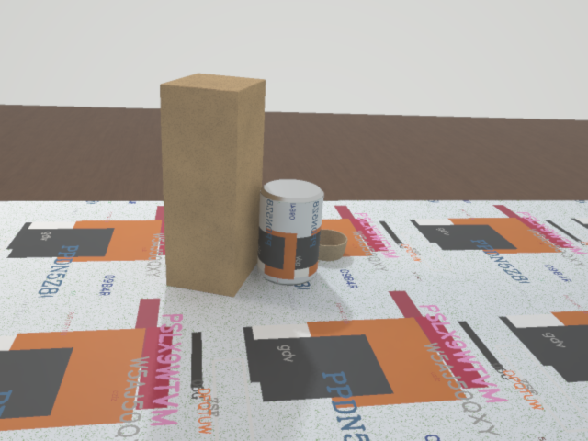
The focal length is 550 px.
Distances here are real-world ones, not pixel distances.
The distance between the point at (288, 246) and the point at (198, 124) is 171 mm.
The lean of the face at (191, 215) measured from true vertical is 0 degrees.
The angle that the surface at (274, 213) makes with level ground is 90 degrees.
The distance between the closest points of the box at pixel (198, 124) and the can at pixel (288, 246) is 5 mm.
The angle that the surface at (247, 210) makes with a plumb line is 0 degrees.
